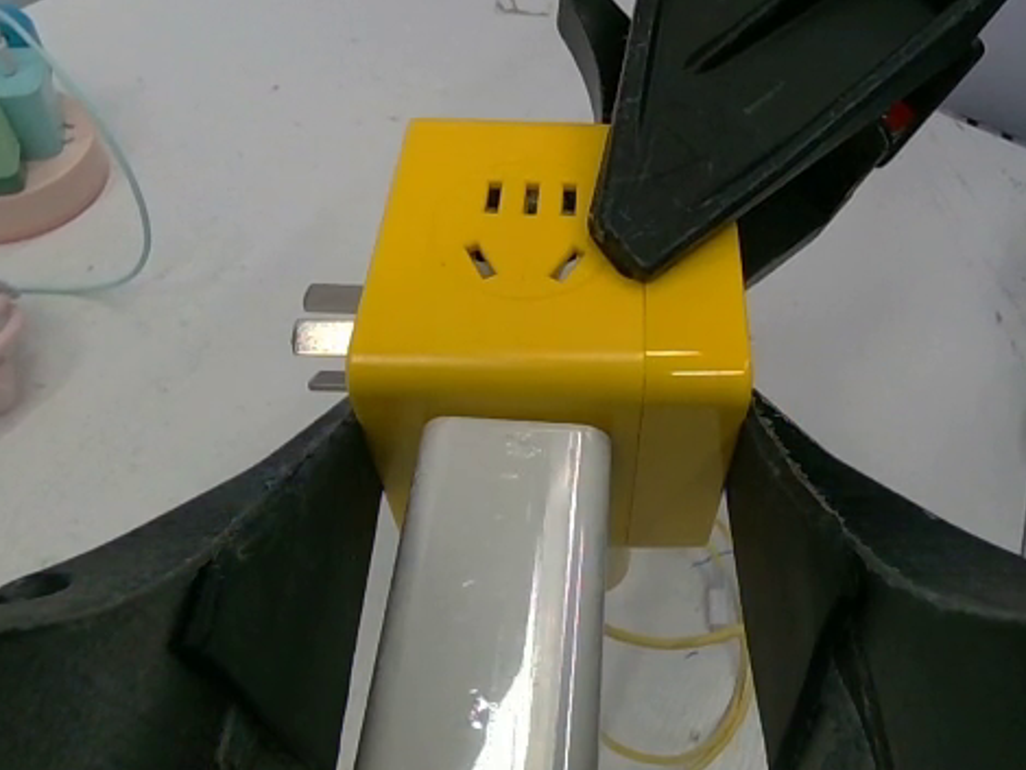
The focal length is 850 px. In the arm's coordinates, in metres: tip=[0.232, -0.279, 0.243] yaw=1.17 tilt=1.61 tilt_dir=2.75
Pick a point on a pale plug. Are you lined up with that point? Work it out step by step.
Pale plug: pixel (485, 605)
Spot straight below the gripper: (560, 404)
Gap right in the image ≈ -0.010 m
Gap up in the image ≈ -0.043 m
Image right, in the arm's axes = (cos(yaw), sin(yaw)) = (cos(1.17), sin(1.17)) = (0.390, 0.921)
Image up, in the arm's axes = (-sin(yaw), cos(yaw)) = (-0.921, 0.390)
Move = gap right × image right + gap up × image up = -0.010 × (0.390, 0.921) + (-0.043) × (-0.921, 0.390) = (0.036, -0.026) m
New position = tip + move = (0.232, -0.279) + (0.036, -0.026) = (0.268, -0.305) m
Distance to move = √(0.036² + (-0.026)²) = 0.044 m
Lined up (within 0.02 m)? 0.044 ≥ 0.02, so no
